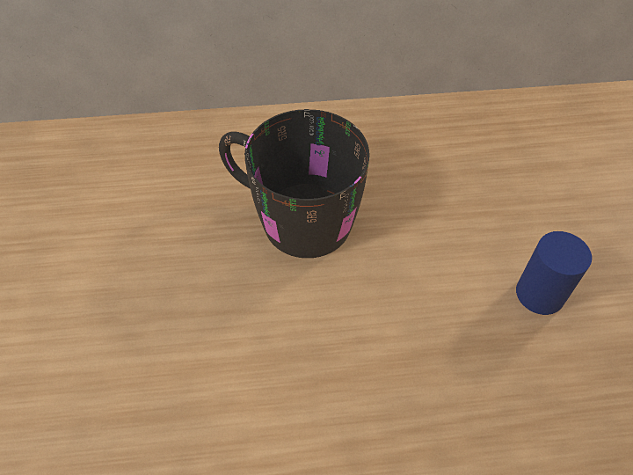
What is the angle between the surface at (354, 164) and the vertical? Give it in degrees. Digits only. 5
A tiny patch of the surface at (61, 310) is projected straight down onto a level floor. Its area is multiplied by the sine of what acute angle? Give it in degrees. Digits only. 90
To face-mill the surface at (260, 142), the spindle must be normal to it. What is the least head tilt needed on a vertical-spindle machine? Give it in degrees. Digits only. 88
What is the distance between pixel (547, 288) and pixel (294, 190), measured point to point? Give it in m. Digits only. 0.234
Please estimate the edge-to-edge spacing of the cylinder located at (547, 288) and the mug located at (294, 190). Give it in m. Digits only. 0.140
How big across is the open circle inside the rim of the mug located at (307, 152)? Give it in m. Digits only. 0.095
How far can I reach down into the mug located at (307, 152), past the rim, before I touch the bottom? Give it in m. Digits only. 0.083
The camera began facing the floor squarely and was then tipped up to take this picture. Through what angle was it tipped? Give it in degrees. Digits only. 36
